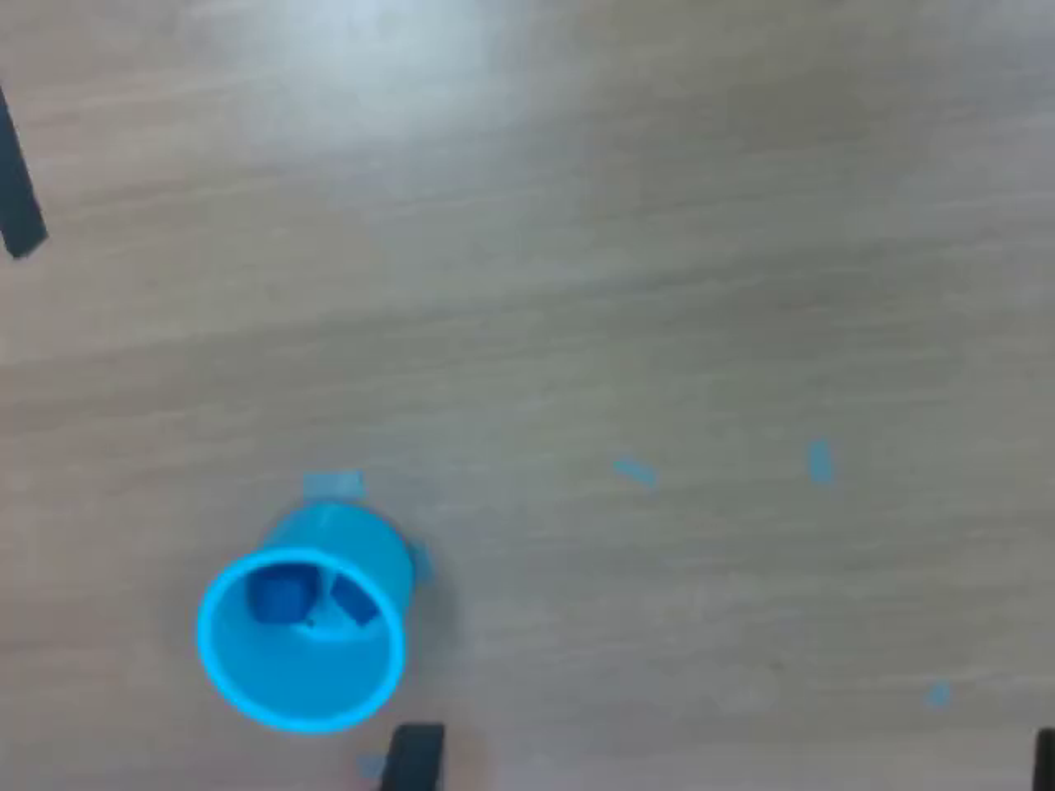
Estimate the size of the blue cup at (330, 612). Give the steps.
Physical size ≈ 11.3 cm
Edge pixels: (231, 701), (406, 546)
Size in the image = √((406 - 231)² + (701 - 546)²) = 234 px
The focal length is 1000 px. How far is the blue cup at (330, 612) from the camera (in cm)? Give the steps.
Distance = focal length · physical size / size in the image = 1000 · 11.3 / 234 = 48.3 cm
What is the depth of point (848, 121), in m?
0.459
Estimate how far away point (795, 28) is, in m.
0.448
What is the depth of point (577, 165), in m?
0.473
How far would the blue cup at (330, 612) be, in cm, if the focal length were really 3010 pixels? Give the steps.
Distance = focal length · physical size / size in the image = 3010 · 11.3 / 234 = 145.4 cm
